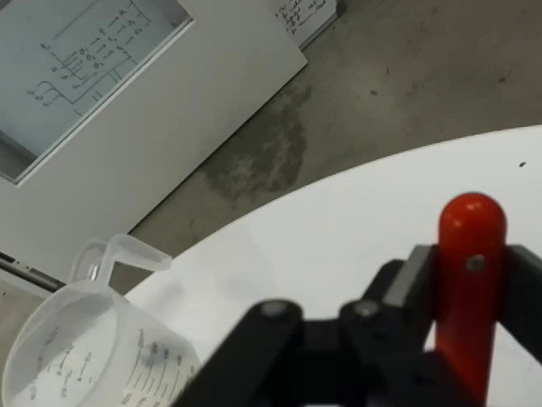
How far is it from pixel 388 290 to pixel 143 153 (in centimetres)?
155.8

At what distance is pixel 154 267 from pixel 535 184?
253 millimetres

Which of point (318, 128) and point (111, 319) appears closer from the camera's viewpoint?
point (111, 319)

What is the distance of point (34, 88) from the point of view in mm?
1511

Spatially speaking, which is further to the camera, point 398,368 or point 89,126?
point 89,126

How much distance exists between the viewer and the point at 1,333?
71.90 inches

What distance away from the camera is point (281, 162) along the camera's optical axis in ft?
5.22

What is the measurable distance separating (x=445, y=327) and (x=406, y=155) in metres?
0.24

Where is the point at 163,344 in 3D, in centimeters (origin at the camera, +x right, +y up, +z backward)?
(-6.2, -8.3, -36.1)

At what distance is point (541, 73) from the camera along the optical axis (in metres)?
1.24

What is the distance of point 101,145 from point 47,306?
1253mm

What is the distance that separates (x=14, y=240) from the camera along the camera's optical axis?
5.027ft

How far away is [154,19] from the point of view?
5.070 feet

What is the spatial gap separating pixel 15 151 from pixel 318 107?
2.518 feet

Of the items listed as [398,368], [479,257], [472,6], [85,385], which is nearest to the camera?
[398,368]

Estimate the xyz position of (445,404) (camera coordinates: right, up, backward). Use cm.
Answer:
(2.5, -2.9, -8.3)

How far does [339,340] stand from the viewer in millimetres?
119

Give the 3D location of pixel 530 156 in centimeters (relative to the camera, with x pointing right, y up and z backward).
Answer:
(15.3, 2.8, -33.2)

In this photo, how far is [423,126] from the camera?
1.36 metres

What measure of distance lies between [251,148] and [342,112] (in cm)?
29.3

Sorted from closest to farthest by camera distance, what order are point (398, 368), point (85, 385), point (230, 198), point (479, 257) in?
point (398, 368) → point (479, 257) → point (85, 385) → point (230, 198)

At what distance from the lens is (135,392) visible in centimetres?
33.9
